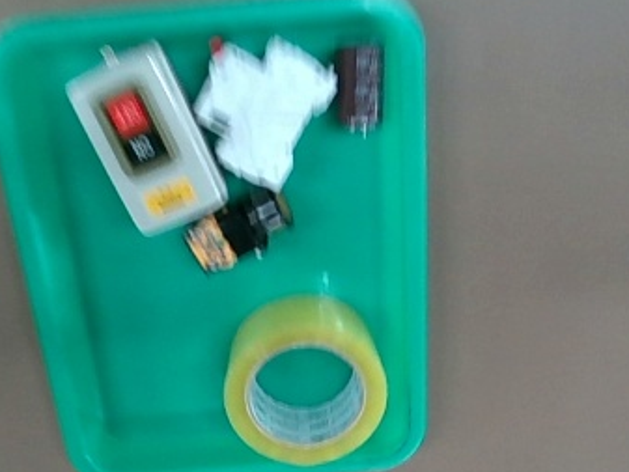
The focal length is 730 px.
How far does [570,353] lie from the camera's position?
544mm

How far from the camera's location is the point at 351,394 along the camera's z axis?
517mm

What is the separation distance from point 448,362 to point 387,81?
214mm

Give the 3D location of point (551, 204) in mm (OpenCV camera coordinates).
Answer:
(160, -20, 505)

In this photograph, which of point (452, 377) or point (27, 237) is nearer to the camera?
point (27, 237)

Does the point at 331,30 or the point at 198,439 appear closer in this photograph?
the point at 331,30

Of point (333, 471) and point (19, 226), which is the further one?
point (333, 471)

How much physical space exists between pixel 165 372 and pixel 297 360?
9.9 cm

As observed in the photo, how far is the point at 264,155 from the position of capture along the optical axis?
44.1 centimetres

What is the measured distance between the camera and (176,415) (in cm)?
53.7

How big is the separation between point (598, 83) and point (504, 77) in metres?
0.06

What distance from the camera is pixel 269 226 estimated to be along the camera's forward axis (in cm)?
46.3

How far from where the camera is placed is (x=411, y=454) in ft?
1.73

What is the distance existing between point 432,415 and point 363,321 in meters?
0.10

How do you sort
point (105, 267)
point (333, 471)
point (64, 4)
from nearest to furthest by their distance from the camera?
point (64, 4) < point (105, 267) < point (333, 471)

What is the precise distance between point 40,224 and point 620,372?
1.421 ft

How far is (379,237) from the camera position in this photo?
50.2 centimetres

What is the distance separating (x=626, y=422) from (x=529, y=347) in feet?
0.36

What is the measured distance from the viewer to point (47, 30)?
0.43 metres

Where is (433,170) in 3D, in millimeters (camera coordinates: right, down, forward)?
(78, -42, 491)

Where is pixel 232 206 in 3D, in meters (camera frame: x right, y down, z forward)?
(-0.052, -0.018, 0.458)

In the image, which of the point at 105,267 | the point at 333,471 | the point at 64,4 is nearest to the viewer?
the point at 64,4

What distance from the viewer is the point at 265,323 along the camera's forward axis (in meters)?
0.49
